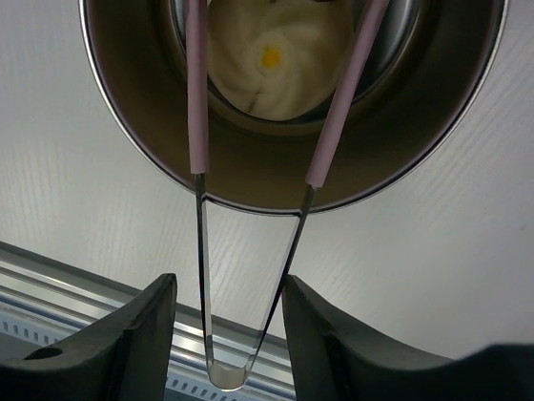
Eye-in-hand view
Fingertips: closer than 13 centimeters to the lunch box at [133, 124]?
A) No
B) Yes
B

